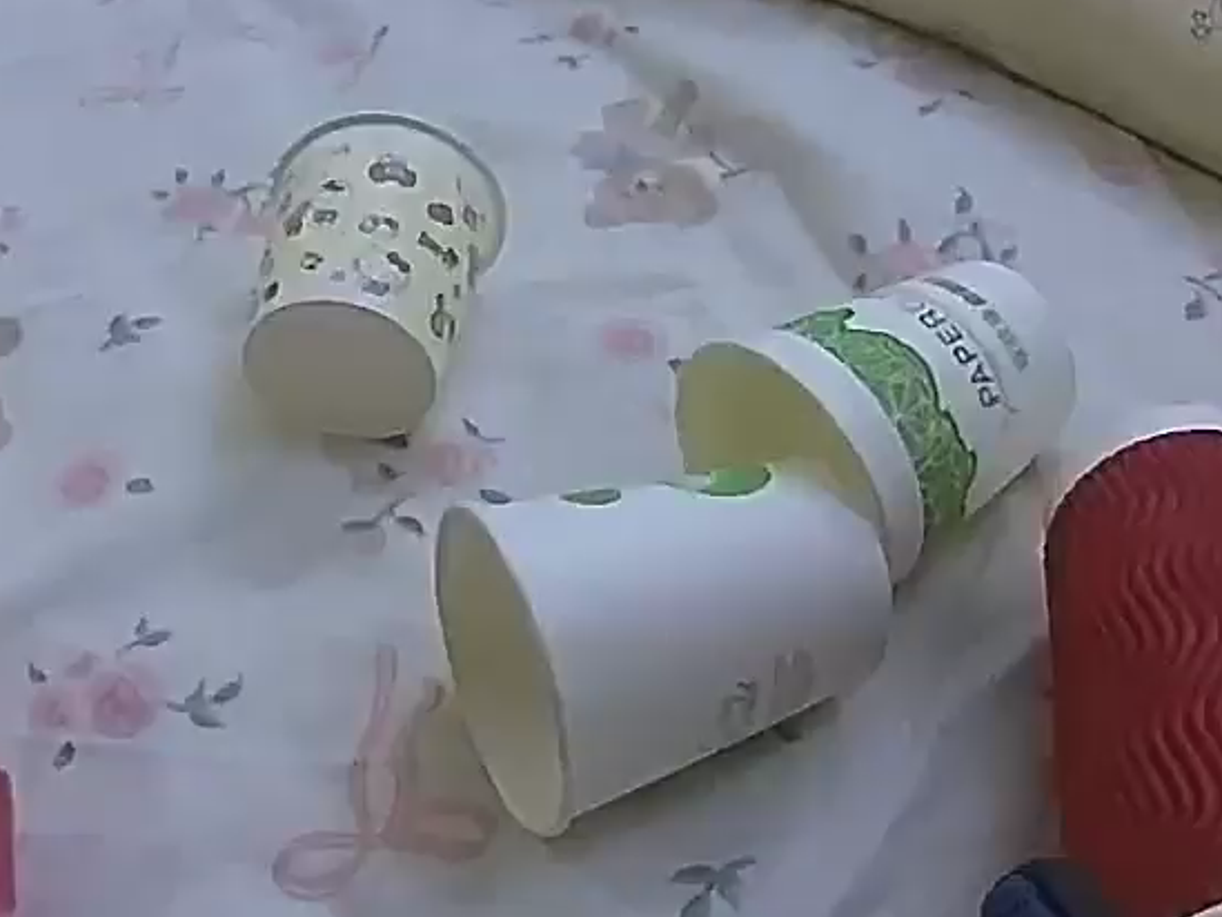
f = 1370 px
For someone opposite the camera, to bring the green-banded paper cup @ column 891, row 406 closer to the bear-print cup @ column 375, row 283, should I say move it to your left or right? Right
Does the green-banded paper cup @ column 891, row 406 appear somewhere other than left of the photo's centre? Yes
